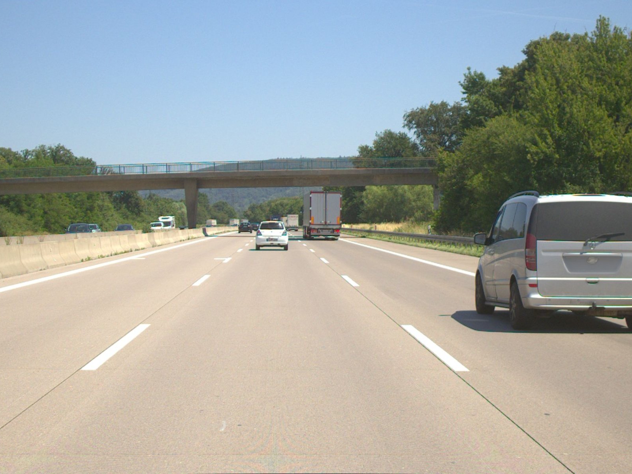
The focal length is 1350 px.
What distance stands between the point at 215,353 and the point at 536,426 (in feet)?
19.1

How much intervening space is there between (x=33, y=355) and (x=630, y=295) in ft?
24.1

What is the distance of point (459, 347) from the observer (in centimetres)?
1624

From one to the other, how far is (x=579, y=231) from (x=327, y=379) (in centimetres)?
538

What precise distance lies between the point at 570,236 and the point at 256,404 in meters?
7.04

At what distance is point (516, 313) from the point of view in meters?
20.6

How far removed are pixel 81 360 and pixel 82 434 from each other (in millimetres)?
4857

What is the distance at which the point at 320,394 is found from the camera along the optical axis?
11757 mm

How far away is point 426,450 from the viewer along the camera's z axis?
29.5 feet

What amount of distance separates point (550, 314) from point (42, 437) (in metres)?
9.36

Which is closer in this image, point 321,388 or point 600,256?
point 321,388

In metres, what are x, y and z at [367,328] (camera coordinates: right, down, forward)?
(0.73, 1.27, 19.08)

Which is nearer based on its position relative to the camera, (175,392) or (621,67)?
(175,392)

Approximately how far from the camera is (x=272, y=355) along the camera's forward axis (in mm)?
15133

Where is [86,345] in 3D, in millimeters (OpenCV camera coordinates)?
(-2750, 1289, 16176)

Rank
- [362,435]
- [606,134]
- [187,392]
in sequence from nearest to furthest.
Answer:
[362,435] → [187,392] → [606,134]

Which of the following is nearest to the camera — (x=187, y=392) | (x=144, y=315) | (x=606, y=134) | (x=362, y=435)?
(x=362, y=435)

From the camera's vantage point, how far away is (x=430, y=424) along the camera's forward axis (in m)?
10.2

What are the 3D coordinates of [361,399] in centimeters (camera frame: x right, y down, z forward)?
(38, 137, 1148)

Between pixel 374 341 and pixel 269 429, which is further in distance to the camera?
pixel 374 341

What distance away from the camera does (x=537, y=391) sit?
12.2 meters

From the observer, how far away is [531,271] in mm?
18446

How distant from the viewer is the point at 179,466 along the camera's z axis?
837cm
